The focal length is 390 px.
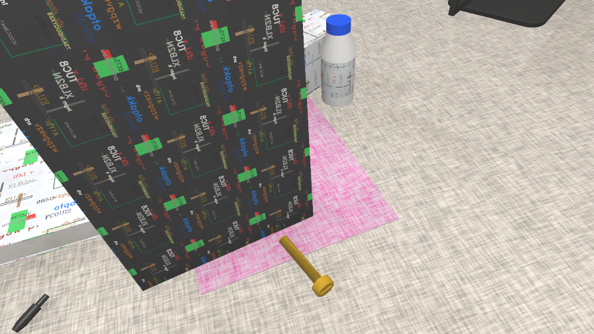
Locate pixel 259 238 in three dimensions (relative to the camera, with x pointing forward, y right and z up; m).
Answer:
(0.386, -0.037, -0.071)

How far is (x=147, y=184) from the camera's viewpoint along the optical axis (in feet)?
0.921

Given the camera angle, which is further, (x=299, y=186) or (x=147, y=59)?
(x=299, y=186)

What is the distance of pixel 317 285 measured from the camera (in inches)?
13.10

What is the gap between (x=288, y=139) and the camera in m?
0.316

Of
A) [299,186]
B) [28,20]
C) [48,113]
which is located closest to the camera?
[28,20]

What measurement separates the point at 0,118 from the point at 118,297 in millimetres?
388

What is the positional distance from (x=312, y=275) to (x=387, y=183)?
0.145 meters

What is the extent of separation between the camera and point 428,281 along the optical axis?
0.348 m

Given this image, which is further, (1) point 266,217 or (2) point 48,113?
(1) point 266,217

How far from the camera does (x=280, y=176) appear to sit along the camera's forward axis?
1.117ft

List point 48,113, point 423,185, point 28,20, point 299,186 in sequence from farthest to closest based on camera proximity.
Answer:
point 423,185 > point 299,186 > point 48,113 > point 28,20

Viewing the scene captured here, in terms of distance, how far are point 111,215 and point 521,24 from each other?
688mm

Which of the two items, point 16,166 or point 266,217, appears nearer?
point 266,217

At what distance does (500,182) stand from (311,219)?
0.210 metres

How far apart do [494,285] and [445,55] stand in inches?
15.30

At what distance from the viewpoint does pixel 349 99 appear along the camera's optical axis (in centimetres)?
52.8

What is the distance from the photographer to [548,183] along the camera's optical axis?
0.416 m

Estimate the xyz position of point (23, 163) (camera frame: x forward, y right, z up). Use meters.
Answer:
(0.451, -0.319, 0.004)

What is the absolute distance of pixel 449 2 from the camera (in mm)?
717

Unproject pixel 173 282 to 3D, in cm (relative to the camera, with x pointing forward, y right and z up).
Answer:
(36.3, -11.6, -10.9)

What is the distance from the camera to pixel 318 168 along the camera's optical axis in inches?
17.80

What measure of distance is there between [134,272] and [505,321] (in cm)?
31.6
